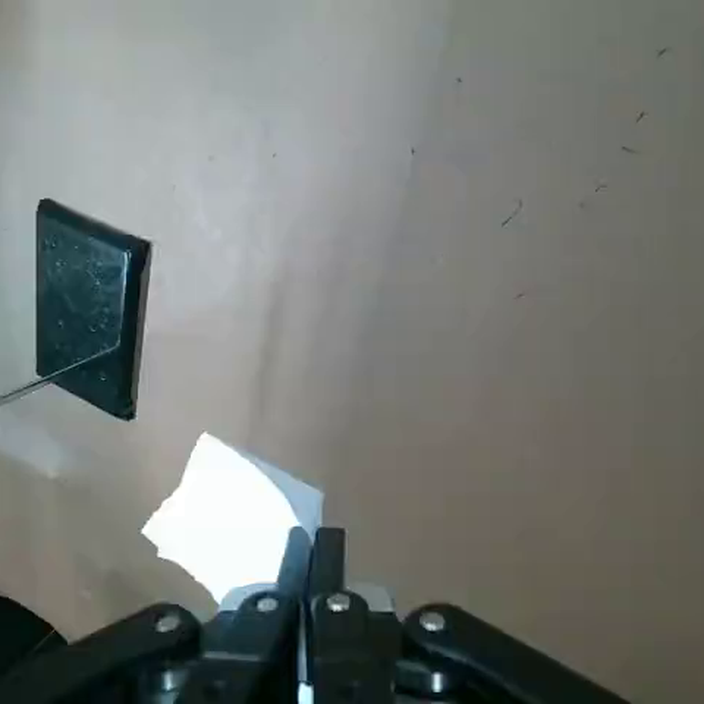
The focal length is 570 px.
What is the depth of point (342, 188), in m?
0.445
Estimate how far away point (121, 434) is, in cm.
64.8
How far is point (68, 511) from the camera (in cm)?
74.3
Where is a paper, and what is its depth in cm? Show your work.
Location: (233, 509)
Edge pixels: (198, 579), (270, 465)
Span in pixels = √((270 − 198)² + (579 − 465)²) = 135 px
Actual span ≈ 4.1 cm
Depth = focal length × actual span ÷ span in pixels = 570 × 4.1 ÷ 135 = 17.3 cm
